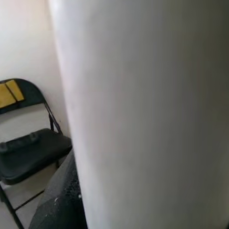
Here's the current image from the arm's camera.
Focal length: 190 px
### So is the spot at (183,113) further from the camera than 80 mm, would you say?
no

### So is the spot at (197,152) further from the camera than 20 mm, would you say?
yes

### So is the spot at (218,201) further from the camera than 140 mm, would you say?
no

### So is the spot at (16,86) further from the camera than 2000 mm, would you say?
no

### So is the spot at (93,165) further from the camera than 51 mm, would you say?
yes

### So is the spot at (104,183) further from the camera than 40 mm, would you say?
yes

